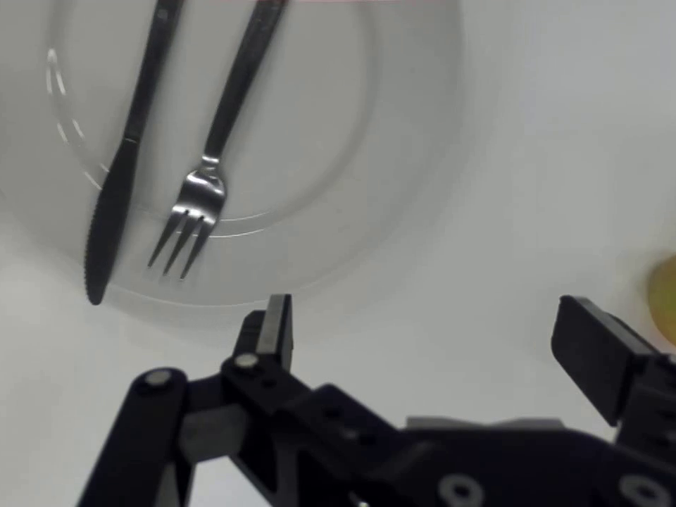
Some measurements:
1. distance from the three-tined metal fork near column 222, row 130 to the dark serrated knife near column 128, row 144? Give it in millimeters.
The distance is about 51 mm.
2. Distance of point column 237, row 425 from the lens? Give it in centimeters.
11.0 cm.
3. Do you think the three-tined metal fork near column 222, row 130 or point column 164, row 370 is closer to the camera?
That's point column 164, row 370.
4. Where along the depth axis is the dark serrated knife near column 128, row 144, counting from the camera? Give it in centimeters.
I'd estimate 25.6 cm.
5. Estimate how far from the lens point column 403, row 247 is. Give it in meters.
Roughly 0.287 m.
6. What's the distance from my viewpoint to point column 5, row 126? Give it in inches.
10.0 in or so.
